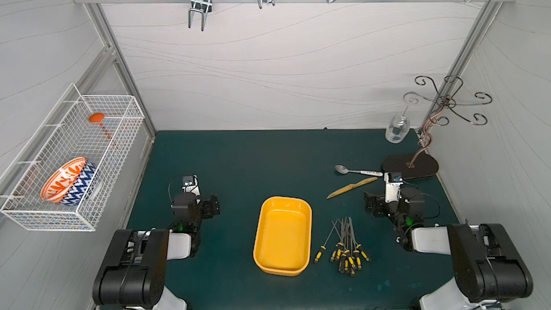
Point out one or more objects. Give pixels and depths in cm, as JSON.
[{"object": "spoon with white cartoon handle", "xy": [338, 168], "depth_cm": 109.5}]
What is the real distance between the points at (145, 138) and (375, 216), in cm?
97.6
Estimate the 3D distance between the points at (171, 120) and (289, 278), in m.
0.802
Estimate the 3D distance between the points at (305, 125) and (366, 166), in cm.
31.0
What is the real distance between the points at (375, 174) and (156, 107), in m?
0.912
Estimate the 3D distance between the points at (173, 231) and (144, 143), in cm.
61.4
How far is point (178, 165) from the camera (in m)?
1.102
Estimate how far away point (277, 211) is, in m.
0.978
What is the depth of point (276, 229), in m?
0.941
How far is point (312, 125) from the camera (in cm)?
125.4
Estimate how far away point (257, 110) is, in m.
1.226
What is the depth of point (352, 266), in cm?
84.0
